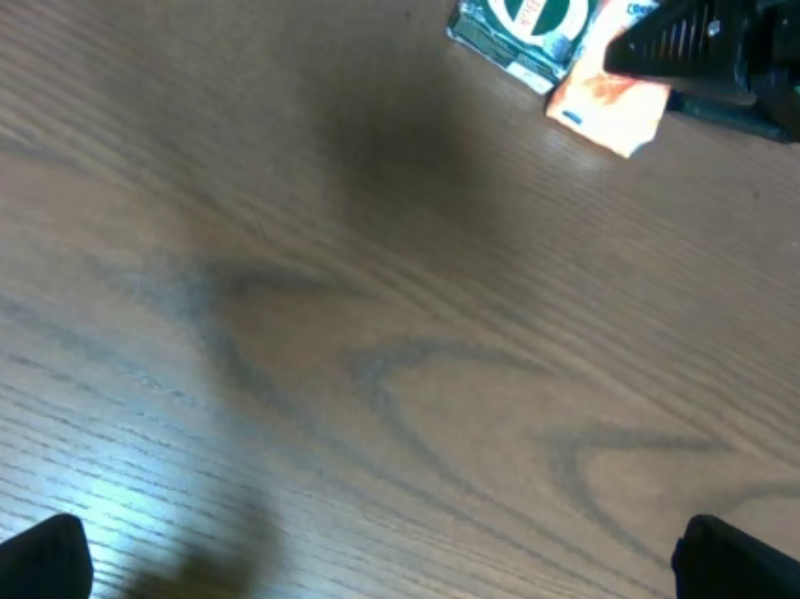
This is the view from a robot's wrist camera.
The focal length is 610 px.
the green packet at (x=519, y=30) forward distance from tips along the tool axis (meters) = 0.256
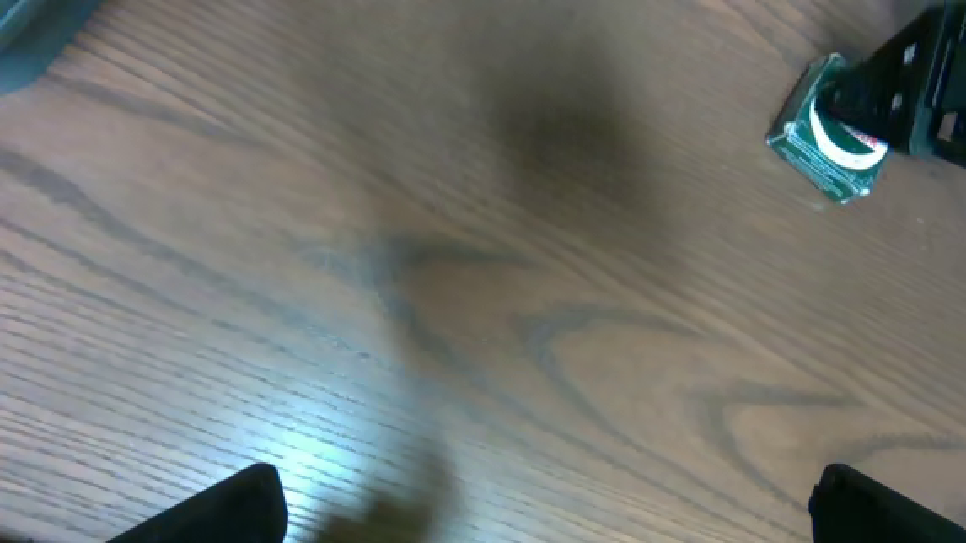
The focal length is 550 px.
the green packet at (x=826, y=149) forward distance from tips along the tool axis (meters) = 0.249
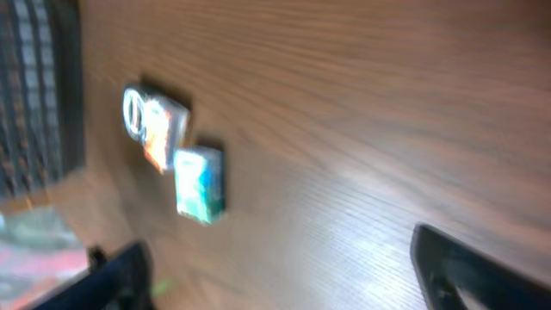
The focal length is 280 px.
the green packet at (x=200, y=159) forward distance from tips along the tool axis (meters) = 0.177
